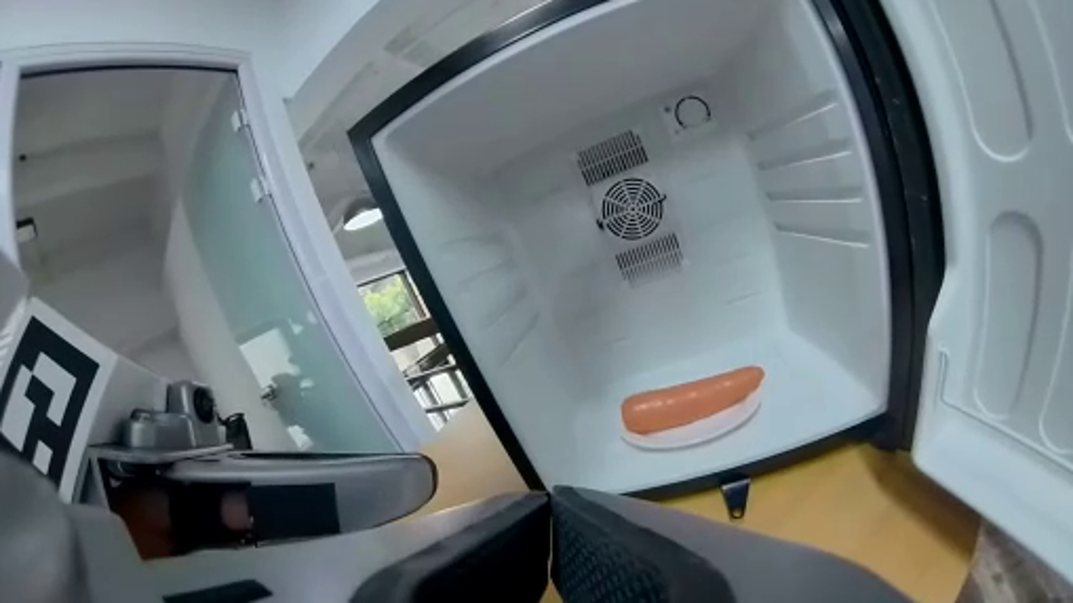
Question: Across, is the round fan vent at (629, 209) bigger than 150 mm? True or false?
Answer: False

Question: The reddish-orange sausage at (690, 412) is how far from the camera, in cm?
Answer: About 37.1 cm from the camera.

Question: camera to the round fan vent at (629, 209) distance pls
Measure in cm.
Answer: Approximately 43.2 cm.

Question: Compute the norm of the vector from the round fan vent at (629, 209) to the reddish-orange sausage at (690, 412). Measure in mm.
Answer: Around 286 mm.

